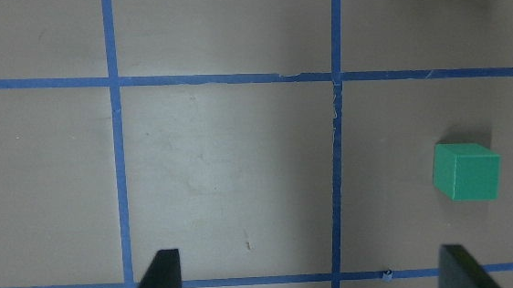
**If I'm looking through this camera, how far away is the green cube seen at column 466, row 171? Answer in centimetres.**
About 43.9 cm.

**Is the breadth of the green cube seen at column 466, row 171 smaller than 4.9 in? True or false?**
true

